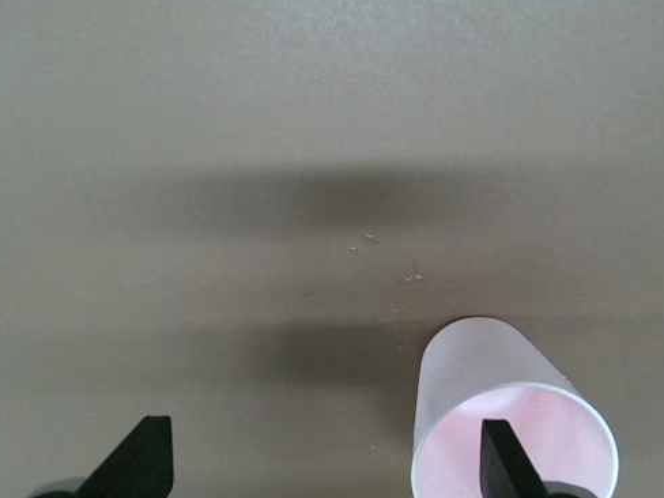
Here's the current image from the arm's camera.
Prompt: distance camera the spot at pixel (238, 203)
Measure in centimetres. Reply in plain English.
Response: From where the picture was taken, the spot at pixel (238, 203) is about 25.2cm away.

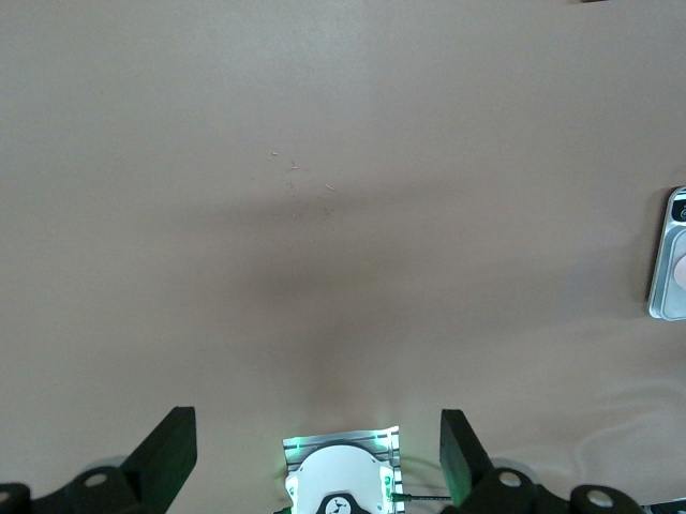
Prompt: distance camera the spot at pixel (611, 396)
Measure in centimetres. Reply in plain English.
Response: From where the picture was taken, the spot at pixel (611, 396) is about 70.4cm away.

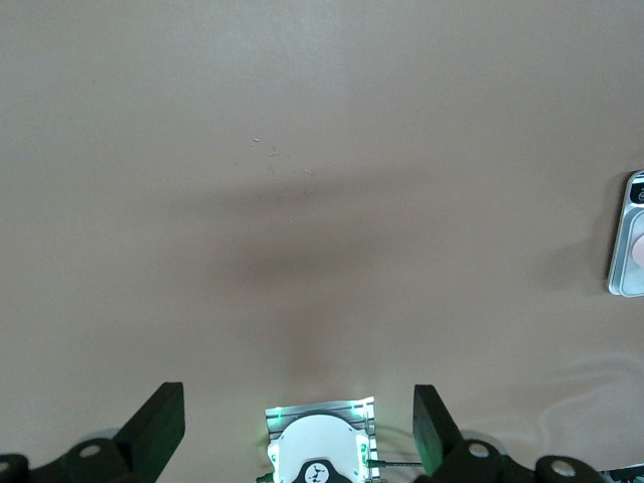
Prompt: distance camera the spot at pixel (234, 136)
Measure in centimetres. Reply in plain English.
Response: From where the picture was taken, the spot at pixel (234, 136) is about 51.8cm away.

